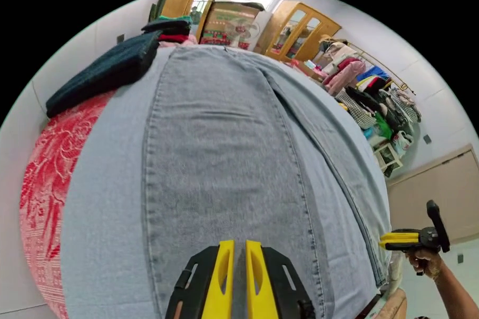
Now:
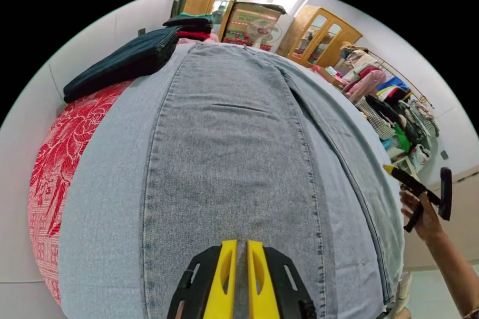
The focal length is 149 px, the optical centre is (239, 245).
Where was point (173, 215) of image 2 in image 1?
[176, 227]
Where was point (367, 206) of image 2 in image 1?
[352, 199]
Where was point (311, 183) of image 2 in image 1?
[300, 184]
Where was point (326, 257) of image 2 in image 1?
[319, 250]
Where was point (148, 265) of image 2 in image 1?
[157, 278]
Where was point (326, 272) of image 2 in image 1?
[320, 265]
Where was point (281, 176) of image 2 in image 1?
[272, 180]
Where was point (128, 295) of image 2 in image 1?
[141, 309]
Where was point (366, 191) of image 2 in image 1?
[351, 185]
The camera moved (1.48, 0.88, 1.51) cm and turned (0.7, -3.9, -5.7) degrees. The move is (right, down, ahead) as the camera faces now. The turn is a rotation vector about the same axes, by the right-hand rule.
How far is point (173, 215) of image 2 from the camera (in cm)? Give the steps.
Same point in image 1: (176, 227)
Lens distortion: small
Corrected for the turn = (176, 227) rotated by (-0.7, 3.9, 5.7) degrees = (190, 224)
Disparity in x = 190 - 173 = 17 px
Pixels from centre = 190 - 239 = -49 px
Depth = (focal length * move right - pixels from centre * move ahead) / disparity = (149 * 1.48 - (-49) * 1.51) / 17 = (220.52 - (-73.99)) / 17 = 294.51 / 17 = 17.3 cm
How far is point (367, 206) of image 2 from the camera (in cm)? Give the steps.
Same point in image 1: (352, 199)
Lens distortion: too large to triangulate
Depth by eye ≈ 26.3 cm
